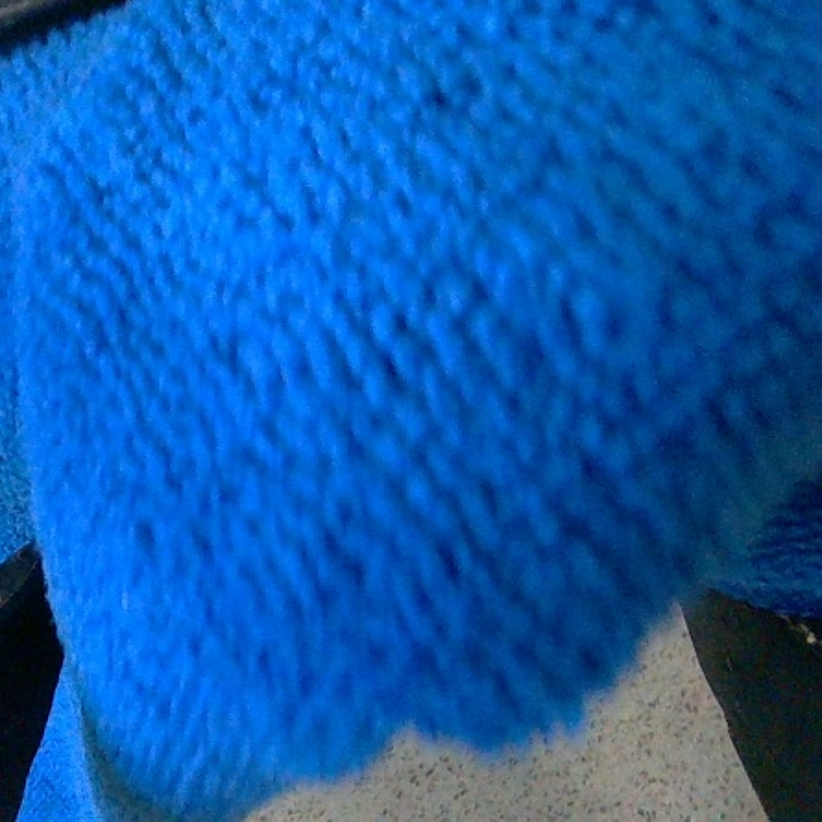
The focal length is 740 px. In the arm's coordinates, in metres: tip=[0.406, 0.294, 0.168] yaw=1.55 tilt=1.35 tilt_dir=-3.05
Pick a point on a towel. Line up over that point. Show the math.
Towel: at (396, 309)
Spot straight below the gripper: (361, 553)
Offset right in the picture ≈ 0.020 m
Offset up in the picture ≈ -0.013 m, after correcting for the viewing angle (in raw pixels, the point is above the landing spot)
Picture right, in the arm's axes = (cos(yaw), sin(yaw)) = (cos(1.55), sin(1.55)) = (0.021, 1.000)
Picture up, in the arm's axes = (-sin(yaw), cos(yaw)) = (-1.000, 0.021)
Move = offset right × picture right + offset up × picture up = 0.020 × (0.021, 1.000) + (-0.013) × (-1.000, 0.021) = (0.013, 0.020) m
Goal = tip + move = (0.406, 0.294) + (0.013, 0.020) = (0.419, 0.314) m
Distance to move = √(0.013² + 0.020²) = 0.024 m
Lined up before the move (within 0.02 m)? 0.024 ≥ 0.02, so no
